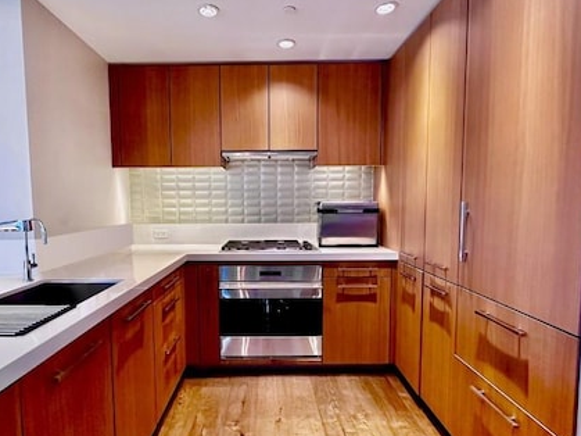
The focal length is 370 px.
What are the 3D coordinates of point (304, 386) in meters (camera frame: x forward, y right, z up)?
(2.43, 0.08, -1.13)

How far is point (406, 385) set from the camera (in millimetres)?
2421

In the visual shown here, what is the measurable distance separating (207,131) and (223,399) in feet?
6.13

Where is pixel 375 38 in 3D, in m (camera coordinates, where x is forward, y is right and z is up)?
(2.42, 0.52, 1.13)

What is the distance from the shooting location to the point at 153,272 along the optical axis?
173cm

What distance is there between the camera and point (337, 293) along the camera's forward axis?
256 cm

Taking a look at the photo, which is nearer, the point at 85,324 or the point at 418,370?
the point at 85,324

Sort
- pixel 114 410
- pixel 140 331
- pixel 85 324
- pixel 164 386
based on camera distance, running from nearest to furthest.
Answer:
pixel 85 324 < pixel 114 410 < pixel 140 331 < pixel 164 386

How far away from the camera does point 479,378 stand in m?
1.56

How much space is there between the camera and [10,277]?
164 cm

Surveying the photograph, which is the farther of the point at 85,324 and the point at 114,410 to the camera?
the point at 114,410

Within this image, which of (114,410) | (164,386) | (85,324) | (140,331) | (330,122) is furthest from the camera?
(330,122)

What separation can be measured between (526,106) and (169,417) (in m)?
2.23

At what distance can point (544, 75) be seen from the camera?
1228 mm

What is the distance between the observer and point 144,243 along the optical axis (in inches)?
117

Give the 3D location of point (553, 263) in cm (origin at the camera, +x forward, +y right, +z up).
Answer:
(118, 79, -14)

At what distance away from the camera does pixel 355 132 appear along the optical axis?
2839mm

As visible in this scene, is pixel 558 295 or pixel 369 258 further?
pixel 369 258

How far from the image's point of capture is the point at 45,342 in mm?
846

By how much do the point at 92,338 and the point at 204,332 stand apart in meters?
1.43

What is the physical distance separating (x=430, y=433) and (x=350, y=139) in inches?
76.9

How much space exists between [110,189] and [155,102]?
2.41ft

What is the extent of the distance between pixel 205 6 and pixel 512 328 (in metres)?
2.01
